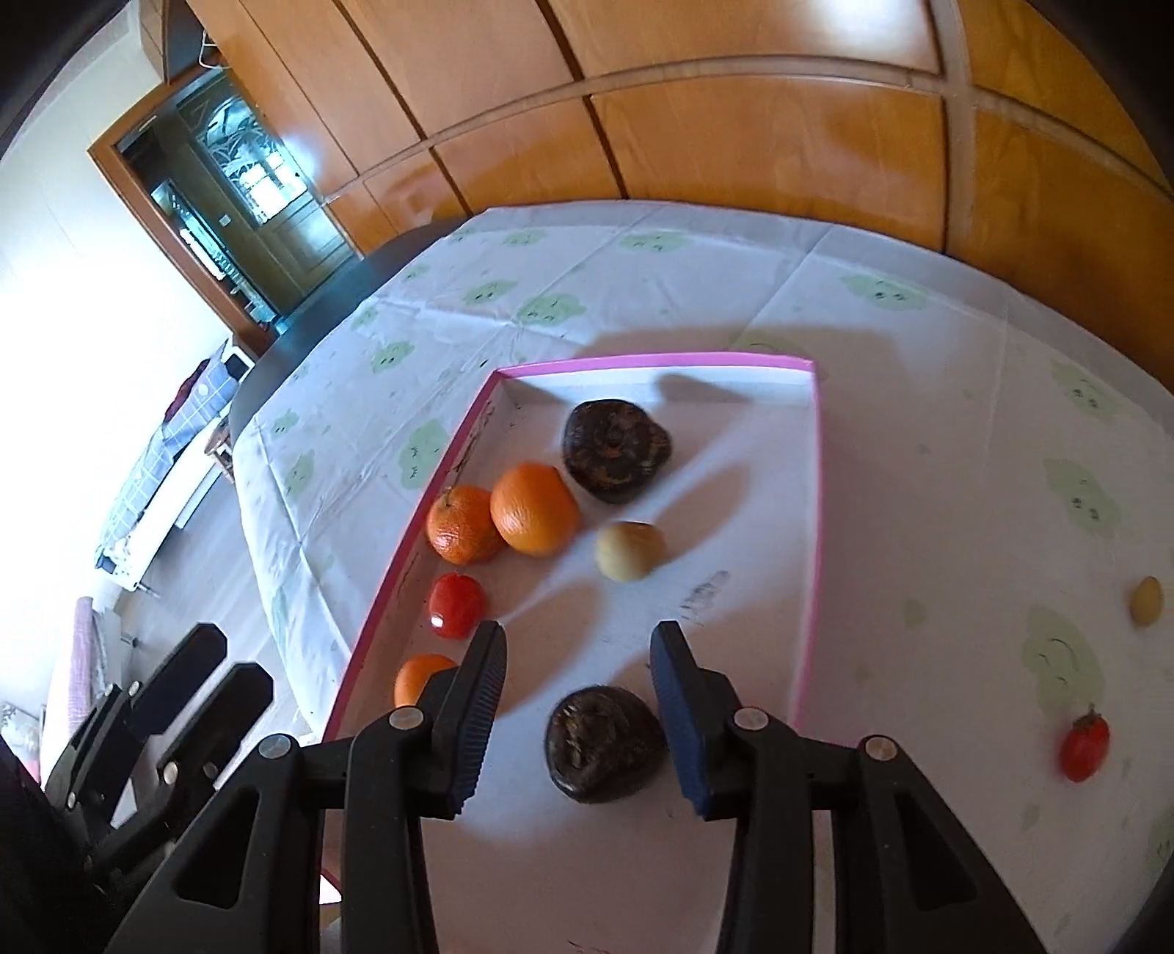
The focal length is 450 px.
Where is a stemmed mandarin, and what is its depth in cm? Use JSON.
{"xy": [464, 525], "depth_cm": 20.5}
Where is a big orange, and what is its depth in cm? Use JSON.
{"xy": [536, 508], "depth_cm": 19.5}
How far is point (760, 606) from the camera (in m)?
0.17
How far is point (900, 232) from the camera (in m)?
0.27
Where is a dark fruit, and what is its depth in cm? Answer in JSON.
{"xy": [615, 450], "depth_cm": 20.4}
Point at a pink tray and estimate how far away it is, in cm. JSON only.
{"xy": [814, 528], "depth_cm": 15.3}
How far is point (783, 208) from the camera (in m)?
0.34
